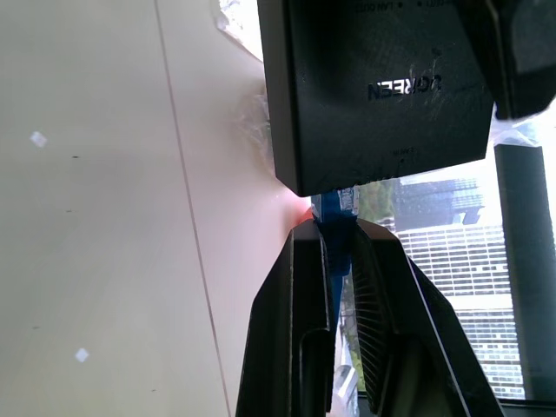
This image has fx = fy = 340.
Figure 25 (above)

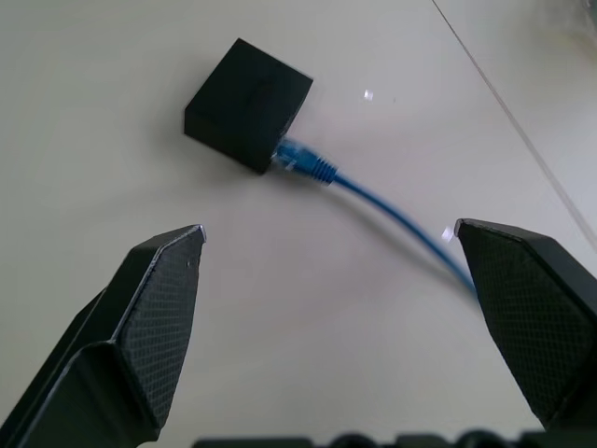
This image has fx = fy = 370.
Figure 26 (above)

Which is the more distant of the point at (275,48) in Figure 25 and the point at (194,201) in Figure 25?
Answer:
The point at (194,201) in Figure 25.
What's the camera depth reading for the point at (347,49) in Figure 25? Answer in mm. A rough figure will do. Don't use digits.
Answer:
Sixty-seven millimetres.
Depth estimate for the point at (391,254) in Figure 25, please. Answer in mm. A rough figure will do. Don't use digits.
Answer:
Seventy-two millimetres.
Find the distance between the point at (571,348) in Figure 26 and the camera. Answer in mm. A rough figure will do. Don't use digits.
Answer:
Sixty-two millimetres.
